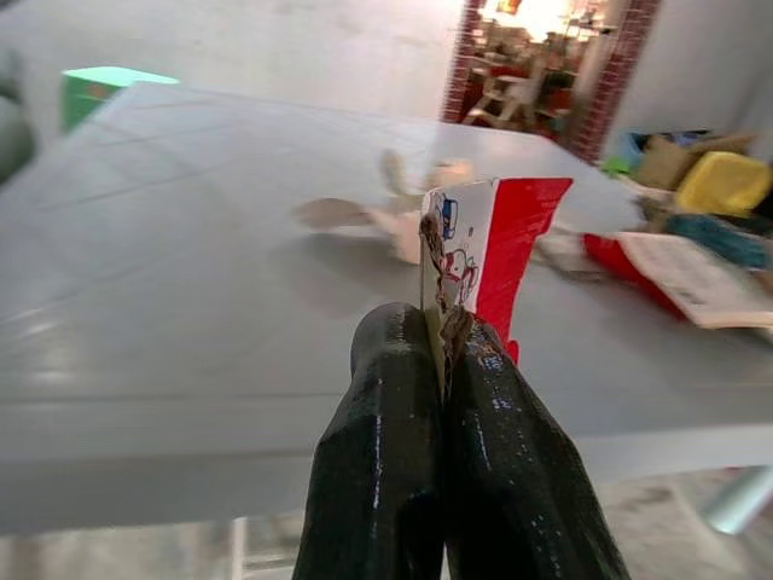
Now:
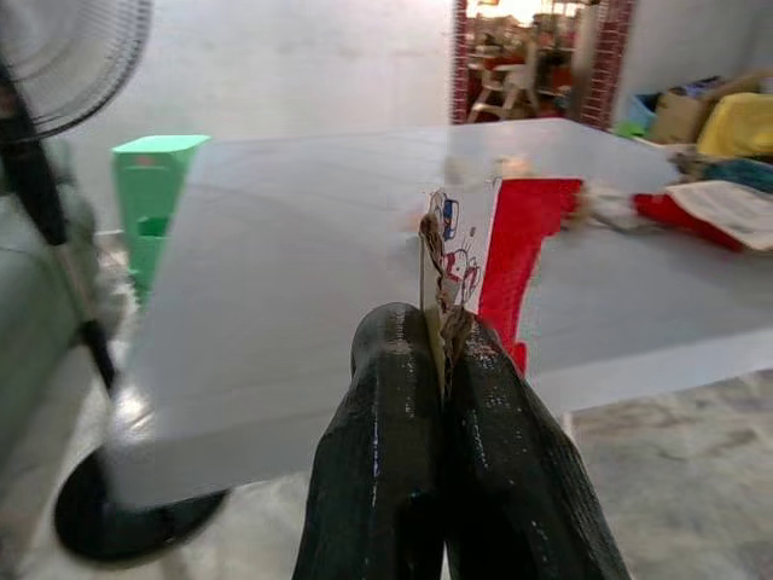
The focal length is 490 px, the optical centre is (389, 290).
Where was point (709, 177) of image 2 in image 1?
[671, 230]
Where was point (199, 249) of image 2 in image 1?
[65, 198]
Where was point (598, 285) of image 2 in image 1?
[514, 334]
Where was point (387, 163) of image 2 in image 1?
[340, 145]
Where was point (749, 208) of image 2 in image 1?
[703, 275]
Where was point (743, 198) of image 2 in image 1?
[699, 263]
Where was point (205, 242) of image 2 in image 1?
[78, 191]
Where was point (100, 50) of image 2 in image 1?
out of view
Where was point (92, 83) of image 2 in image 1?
out of view
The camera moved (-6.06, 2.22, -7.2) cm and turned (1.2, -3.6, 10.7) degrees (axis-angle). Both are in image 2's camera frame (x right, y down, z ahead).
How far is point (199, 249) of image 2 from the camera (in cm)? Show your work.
Same point in image 1: (65, 198)
Lens distortion: small
With the camera's turn undone = (65, 198) rotated by (-1.2, 3.6, -10.7) degrees = (98, 268)
Parallax in x = 98 − 199 = -101 px
Pixels from centre = 98 − 389 = -291 px
Depth = (focal length × move right − pixels from centre × move ahead) ÷ parallax = (490 × (-6.06) − (-291) × (-7.2)) ÷ (-101) = (-2969.4 − 2095.2) ÷ (-101) = -5064.6 ÷ (-101) = 50.1 cm
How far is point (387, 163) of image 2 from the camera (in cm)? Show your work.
Same point in image 1: (340, 145)
Lens distortion: small
With the camera's turn undone = (340, 145) rotated by (-1.2, 3.6, -10.7) degrees = (346, 165)
Parallax in x = 346 − 387 = -41 px
Pixels from centre = 346 − 389 = -43 px
Depth = (focal length × move right − pixels from centre × move ahead) ÷ parallax = (490 × (-6.06) − (-43) × (-7.2)) ÷ (-41) = (-2969.4 − 309.6) ÷ (-41) = -3279 ÷ (-41) = 80.0 cm
